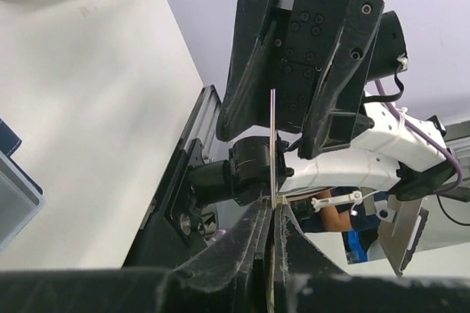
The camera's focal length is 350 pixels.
<question>what sideways move puts the gripper in line with the grey credit card? Measure in inches. A rough figure will do. Digits only. Positive means right.</question>
<answer>-7</answer>
